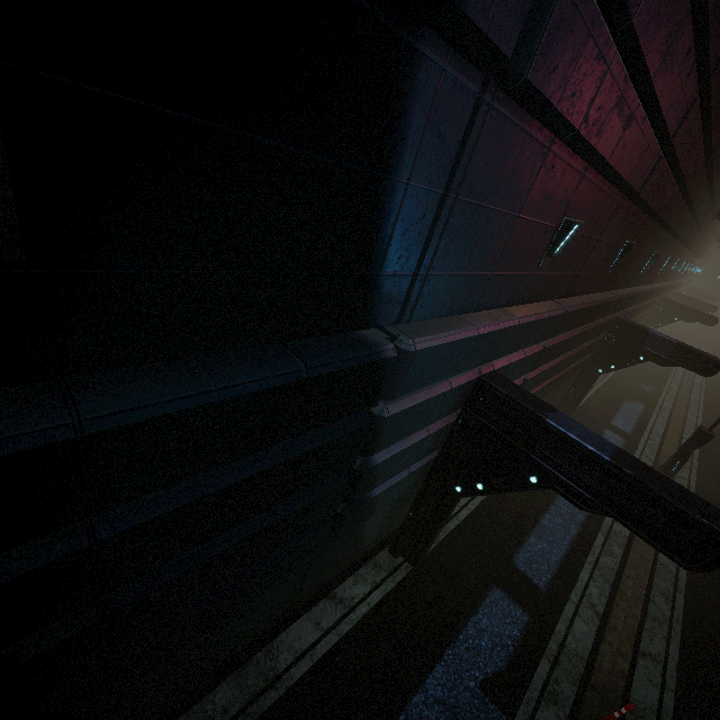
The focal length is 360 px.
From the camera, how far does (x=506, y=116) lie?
10.6ft

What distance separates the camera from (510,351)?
6605mm

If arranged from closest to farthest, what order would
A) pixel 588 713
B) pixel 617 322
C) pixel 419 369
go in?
pixel 419 369 → pixel 588 713 → pixel 617 322

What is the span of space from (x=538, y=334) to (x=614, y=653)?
710 cm

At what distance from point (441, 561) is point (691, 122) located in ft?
33.8

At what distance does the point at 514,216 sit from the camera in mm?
4375

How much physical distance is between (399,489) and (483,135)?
546 cm

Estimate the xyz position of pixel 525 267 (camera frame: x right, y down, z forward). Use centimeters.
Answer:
(254, -142, 551)

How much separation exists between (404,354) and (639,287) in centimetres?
1875

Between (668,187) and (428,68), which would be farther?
(668,187)

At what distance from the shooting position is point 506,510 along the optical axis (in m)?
10.5

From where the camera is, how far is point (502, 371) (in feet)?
22.9

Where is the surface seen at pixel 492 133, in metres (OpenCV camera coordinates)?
(1.19, -2.03, 3.23)

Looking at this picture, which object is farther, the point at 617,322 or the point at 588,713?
the point at 617,322

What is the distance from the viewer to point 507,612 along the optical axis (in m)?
7.89

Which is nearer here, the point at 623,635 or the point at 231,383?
the point at 231,383

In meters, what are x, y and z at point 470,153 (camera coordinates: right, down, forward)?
(0.98, -1.82, 3.18)

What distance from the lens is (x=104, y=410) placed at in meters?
1.98

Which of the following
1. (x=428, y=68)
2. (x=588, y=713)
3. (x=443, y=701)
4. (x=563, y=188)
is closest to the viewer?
(x=428, y=68)

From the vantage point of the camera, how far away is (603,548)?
10312 mm

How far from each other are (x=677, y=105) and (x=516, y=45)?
202 inches

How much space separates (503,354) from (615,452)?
2.20 m

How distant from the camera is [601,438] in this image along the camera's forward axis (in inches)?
211
